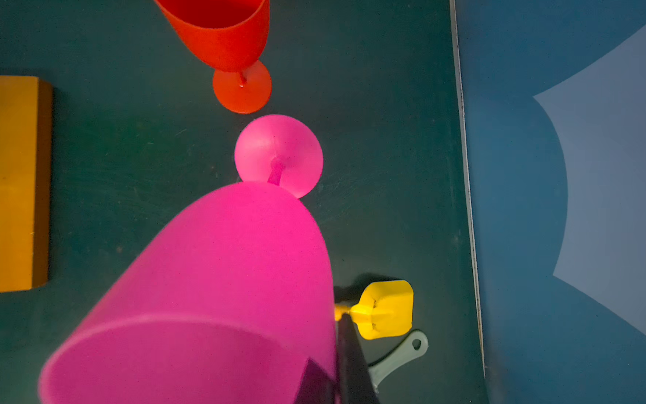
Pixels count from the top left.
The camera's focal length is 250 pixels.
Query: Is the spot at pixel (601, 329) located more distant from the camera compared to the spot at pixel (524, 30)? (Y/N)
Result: N.
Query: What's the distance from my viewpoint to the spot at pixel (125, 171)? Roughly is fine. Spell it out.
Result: Thirty centimetres.
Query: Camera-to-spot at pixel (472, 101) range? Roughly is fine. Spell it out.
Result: Forty centimetres.
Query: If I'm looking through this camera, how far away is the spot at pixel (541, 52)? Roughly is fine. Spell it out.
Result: Twenty-nine centimetres.
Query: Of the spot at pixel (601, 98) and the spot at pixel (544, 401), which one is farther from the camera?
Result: The spot at pixel (544, 401).
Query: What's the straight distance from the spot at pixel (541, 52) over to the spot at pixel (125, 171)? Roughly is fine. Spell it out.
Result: Fifty-two centimetres.
